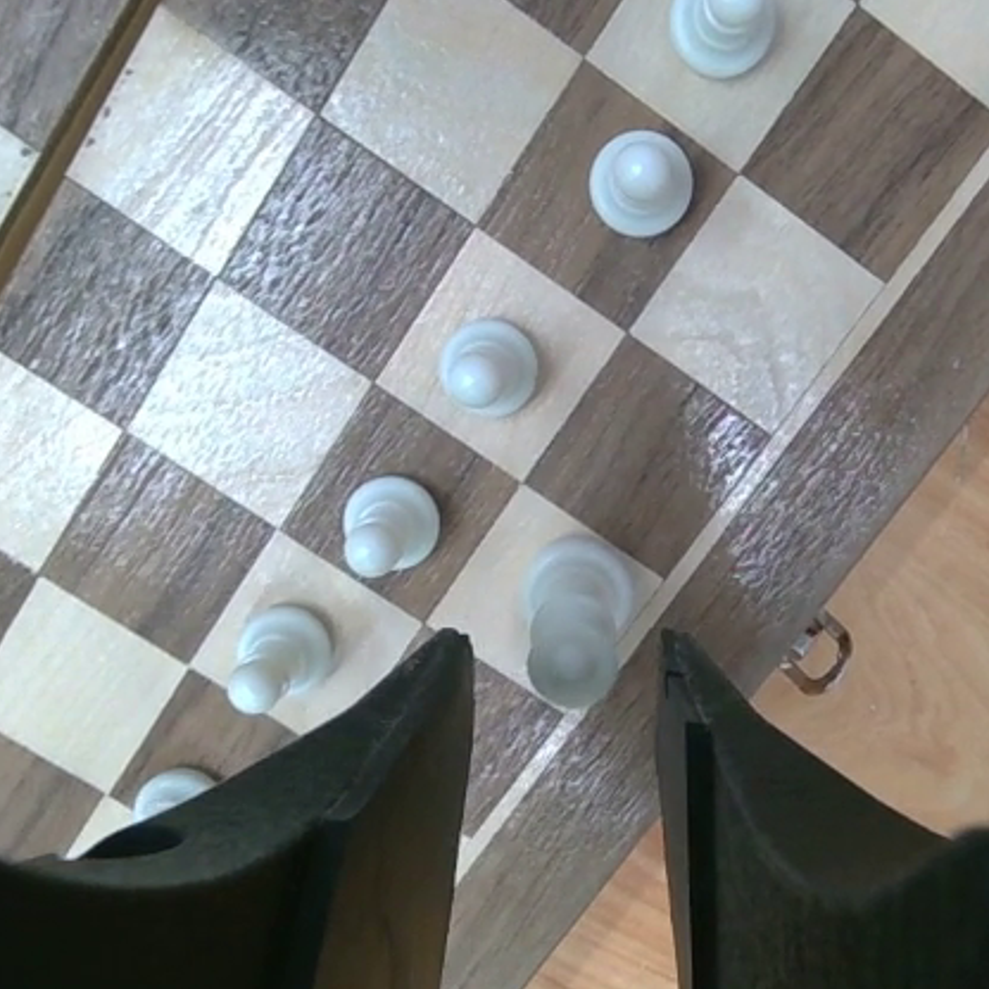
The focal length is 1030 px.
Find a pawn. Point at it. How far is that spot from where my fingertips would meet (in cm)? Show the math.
Where the fingertips would meet: pixel (562, 656), depth ≈ 14.9 cm
Pawn: pixel (638, 184), depth ≈ 15.2 cm
Ahead = object depth - fingertip depth = 15.2 - 14.9 = 0.3 cm
Right of the fingertips ≈ 1.1 cm
Down from the fingertips ≈ -7.0 cm
Straight-line distance = √(ahead² + right² + down²) = √(0.3² + 1.1² + (-7.0)²) = 7.1 cm
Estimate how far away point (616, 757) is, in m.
0.18
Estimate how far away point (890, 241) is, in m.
0.16
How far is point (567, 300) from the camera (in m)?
0.17
